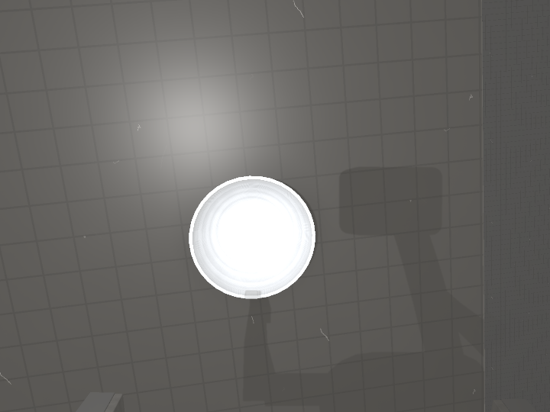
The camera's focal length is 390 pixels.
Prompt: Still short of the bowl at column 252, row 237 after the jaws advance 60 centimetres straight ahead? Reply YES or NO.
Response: NO.

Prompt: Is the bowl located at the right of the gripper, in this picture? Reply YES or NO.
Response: NO.

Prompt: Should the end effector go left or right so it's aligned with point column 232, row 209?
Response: Left.

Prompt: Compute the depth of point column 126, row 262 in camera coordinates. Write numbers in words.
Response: Forty-one centimetres.

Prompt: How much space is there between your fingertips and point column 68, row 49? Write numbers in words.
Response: Thirty-nine centimetres.

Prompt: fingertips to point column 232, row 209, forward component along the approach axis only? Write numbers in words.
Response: Thirty centimetres.

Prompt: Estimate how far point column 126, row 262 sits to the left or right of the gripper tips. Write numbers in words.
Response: Left by seventeen centimetres.

